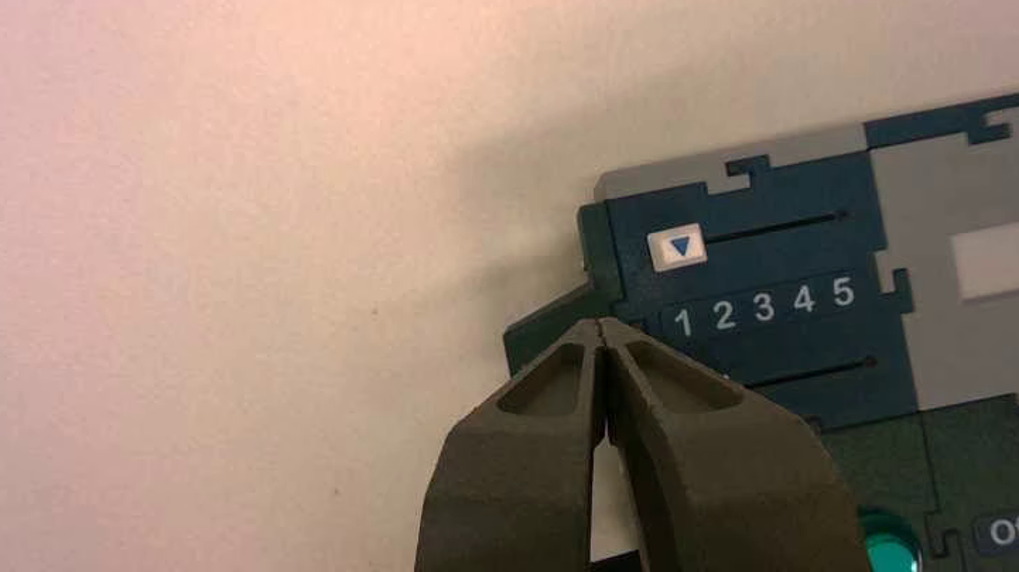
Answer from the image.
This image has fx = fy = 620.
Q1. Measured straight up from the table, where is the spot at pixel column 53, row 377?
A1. It's 0.0 cm up.

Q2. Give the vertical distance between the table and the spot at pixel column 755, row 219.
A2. Its height is 8.7 cm.

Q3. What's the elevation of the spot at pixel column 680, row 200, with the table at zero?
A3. It's 8.7 cm up.

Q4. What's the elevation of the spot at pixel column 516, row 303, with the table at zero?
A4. Its height is 0.0 cm.

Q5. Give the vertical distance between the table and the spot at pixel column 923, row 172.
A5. Its height is 8.6 cm.

